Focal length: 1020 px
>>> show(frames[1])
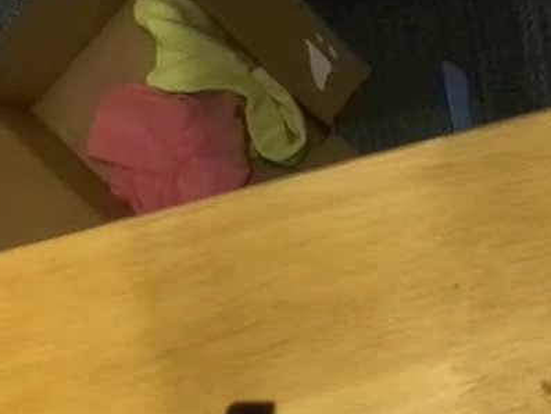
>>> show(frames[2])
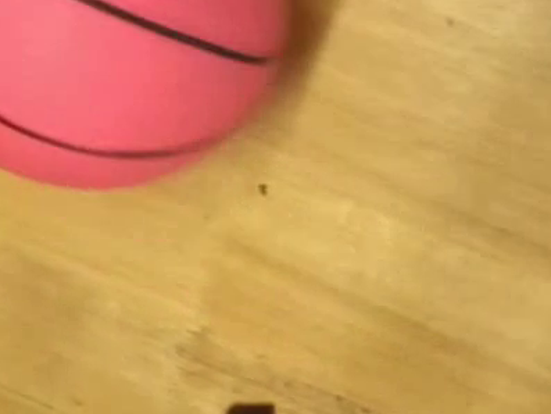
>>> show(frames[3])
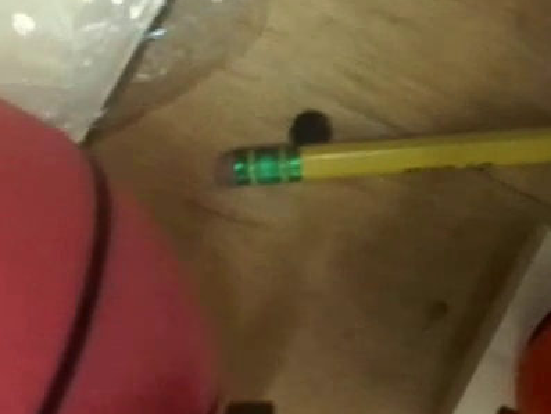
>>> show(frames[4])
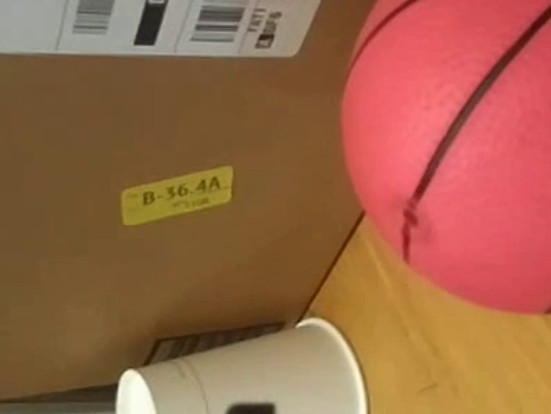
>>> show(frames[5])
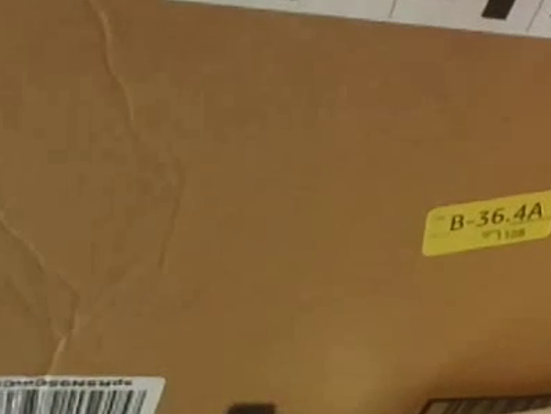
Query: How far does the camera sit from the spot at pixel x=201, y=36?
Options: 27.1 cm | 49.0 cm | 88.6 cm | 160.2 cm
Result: 27.1 cm
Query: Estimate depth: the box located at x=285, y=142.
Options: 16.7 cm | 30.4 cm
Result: 30.4 cm
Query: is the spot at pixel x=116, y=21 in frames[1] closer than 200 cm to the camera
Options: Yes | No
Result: Yes
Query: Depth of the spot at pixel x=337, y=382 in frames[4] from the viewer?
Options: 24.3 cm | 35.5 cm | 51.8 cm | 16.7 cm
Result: 51.8 cm
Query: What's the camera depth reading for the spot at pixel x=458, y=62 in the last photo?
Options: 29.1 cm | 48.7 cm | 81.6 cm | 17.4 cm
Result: 29.1 cm
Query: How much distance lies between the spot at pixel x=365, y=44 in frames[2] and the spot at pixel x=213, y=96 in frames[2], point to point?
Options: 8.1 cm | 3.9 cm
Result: 8.1 cm
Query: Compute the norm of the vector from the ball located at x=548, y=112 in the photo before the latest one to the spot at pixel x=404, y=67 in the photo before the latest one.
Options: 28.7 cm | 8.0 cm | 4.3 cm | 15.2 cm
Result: 4.3 cm
